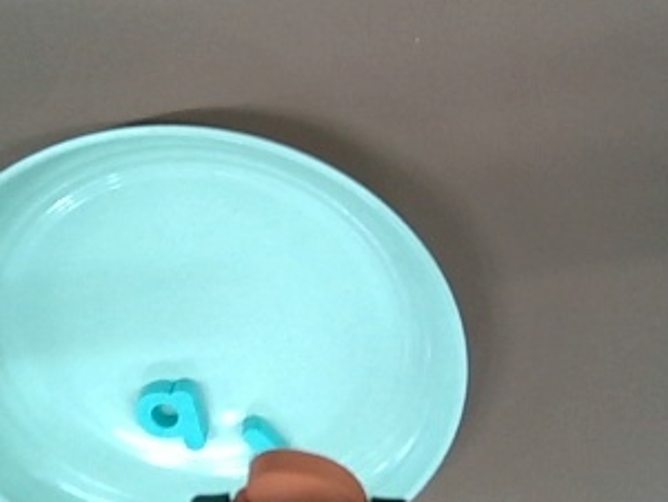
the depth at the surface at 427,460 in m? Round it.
Looks like 0.33 m.
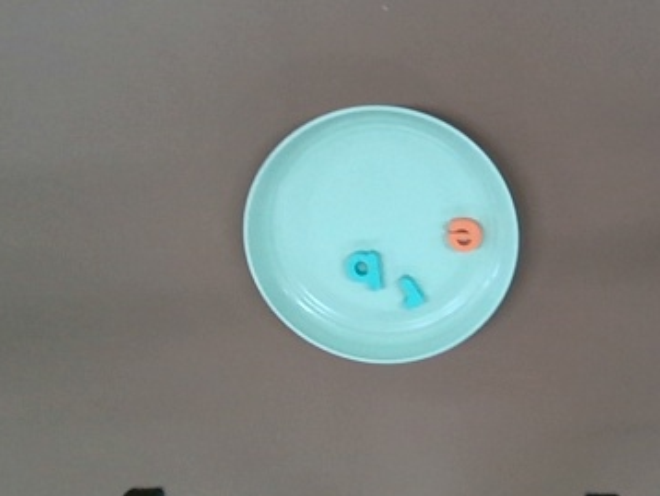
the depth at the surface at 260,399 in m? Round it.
Looks like 0.61 m.
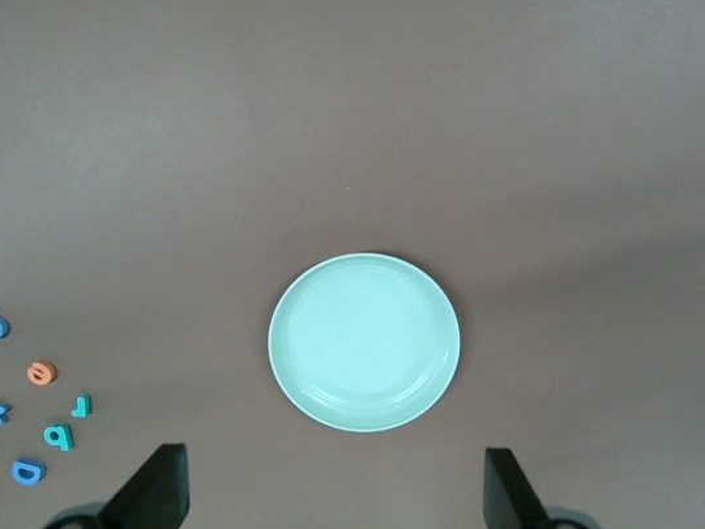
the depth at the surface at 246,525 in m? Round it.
Looks like 0.61 m.
